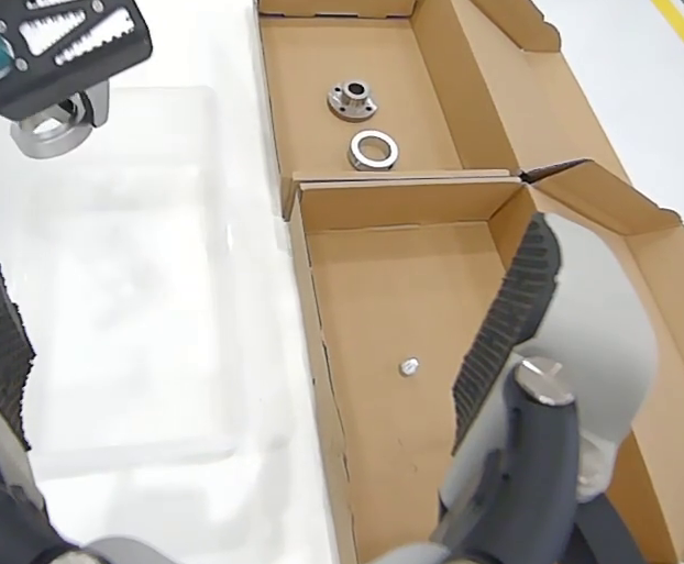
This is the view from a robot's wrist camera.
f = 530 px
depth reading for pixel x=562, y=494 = 7.2 cm
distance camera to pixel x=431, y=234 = 52.9 cm
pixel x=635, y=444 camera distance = 40.8 cm
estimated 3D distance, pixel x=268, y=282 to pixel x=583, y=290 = 39.9 cm
